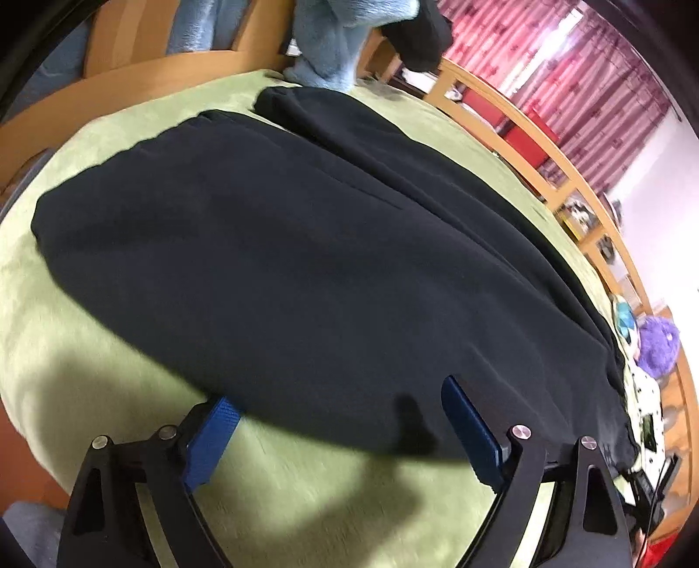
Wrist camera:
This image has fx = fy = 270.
**Question:** Work out how far the surface at column 277, row 482 is from the camera's viewpoint. Answer in centimetres.
**Answer:** 8.2 cm from the camera.

**Question:** distance from camera to the surface at column 191, row 174, in centimetres?
**Answer:** Maybe 12.3 cm.

**Question:** what is distance of the surface at column 356, row 305 to the camera
Answer in centimetres.
**Answer:** 14.5 cm or so.

**Question:** Need to know the nearer one: the surface at column 157, row 245 or the surface at column 542, row 334.
**Answer:** The surface at column 157, row 245, I think.

**Question:** How far back from the lens is the surface at column 452, row 506, in centimetres?
**Answer:** Somewhere near 10.2 cm.

**Question:** does the camera sit more than 6 cm from the surface at column 458, row 382
Answer yes or no.
**Answer:** yes

